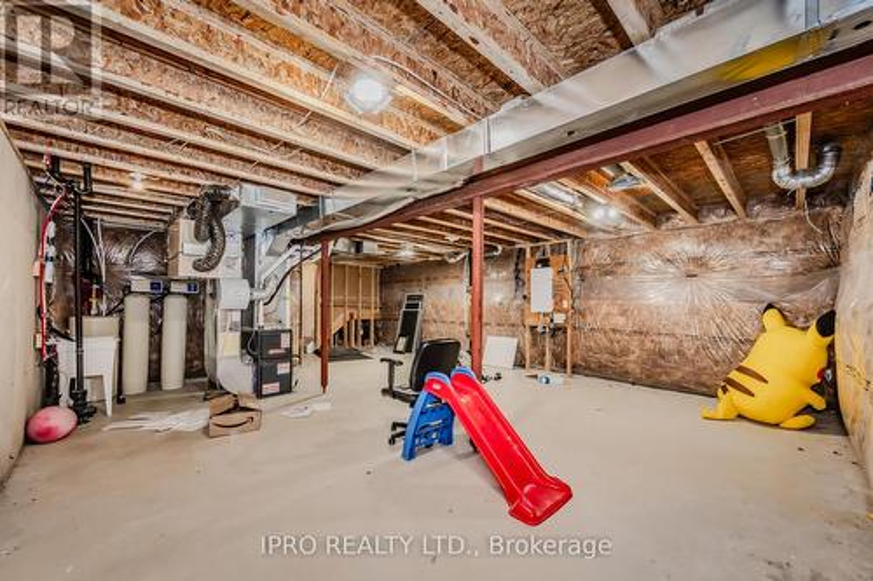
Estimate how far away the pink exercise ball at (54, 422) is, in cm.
271.7
